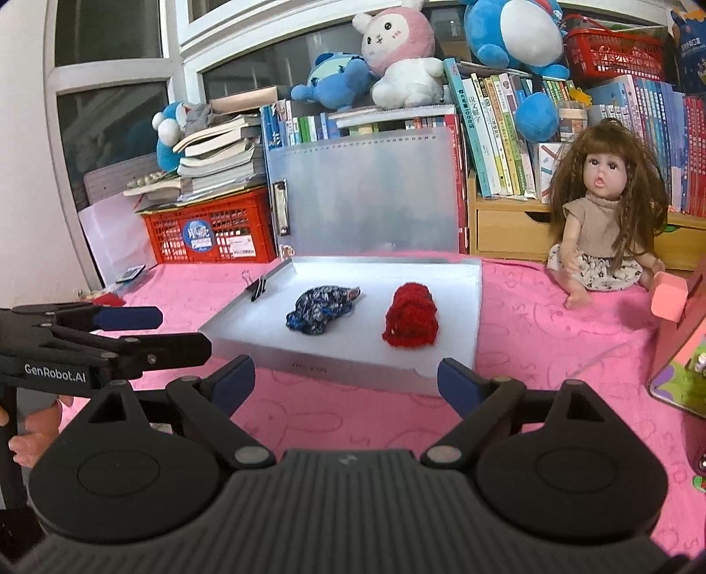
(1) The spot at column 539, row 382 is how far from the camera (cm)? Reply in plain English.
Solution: The z-distance from the camera to the spot at column 539, row 382 is 24.5 cm.
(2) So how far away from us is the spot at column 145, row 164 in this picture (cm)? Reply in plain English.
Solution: In this image, the depth of the spot at column 145, row 164 is roughly 69.4 cm.
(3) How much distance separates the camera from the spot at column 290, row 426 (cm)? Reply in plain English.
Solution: The camera sees the spot at column 290, row 426 at a depth of 25.1 cm.
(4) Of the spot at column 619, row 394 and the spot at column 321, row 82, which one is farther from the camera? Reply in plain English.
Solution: Ranking the spot at column 321, row 82 and the spot at column 619, row 394 by depth, the farther comes out as the spot at column 321, row 82.
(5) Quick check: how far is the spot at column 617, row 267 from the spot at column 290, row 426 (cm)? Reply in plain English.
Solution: From the spot at column 617, row 267 to the spot at column 290, row 426 it is 44.0 cm.
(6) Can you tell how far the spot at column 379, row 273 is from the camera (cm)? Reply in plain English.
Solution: The spot at column 379, row 273 appears at a camera distance of 46.6 cm.
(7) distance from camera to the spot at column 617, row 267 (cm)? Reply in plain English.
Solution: The distance from the camera to the spot at column 617, row 267 is 33.3 cm.
